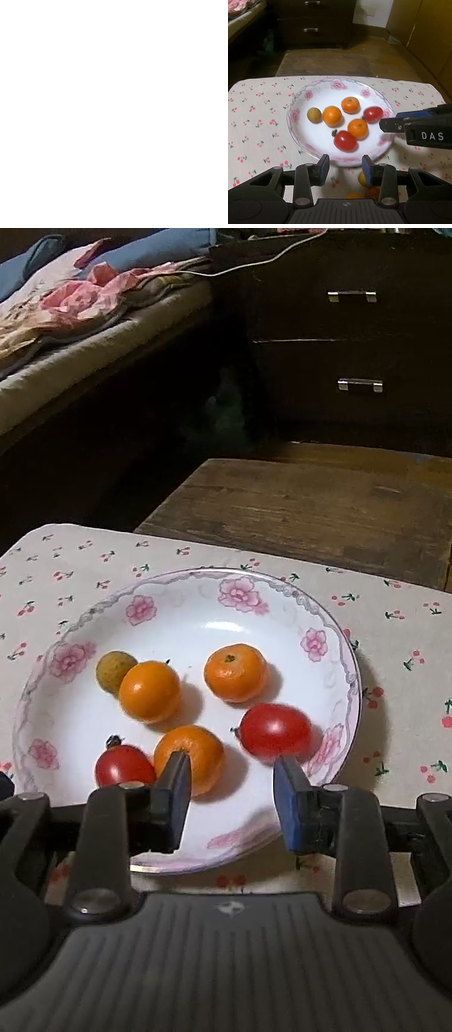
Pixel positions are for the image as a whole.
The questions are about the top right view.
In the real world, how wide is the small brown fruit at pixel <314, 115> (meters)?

0.026 m

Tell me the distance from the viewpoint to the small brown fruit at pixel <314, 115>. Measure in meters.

0.243 m

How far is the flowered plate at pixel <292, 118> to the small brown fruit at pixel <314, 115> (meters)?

0.038 m

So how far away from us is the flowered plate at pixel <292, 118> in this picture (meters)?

0.230 m

